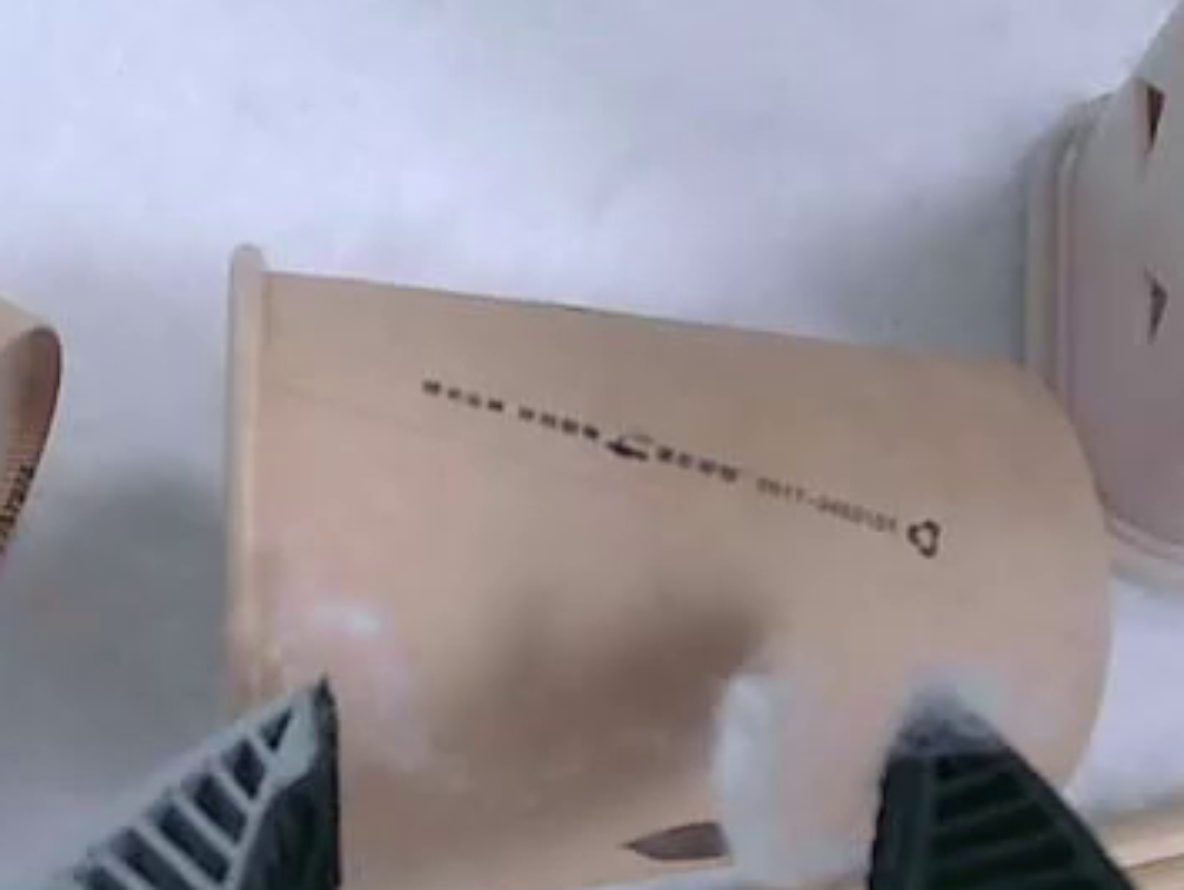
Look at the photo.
### What's the distance to the brown cup at (x=657, y=520) from the camera position? Report lengths in millimeters.
136 millimetres

### Please estimate the real-world length of the brown cup at (x=657, y=520), taking its longest visible dimension. Report lengths in millimeters.
83 millimetres

### From this photo, how wide is the brown cup at (x=657, y=520)? Report lengths in millimeters.
54 millimetres

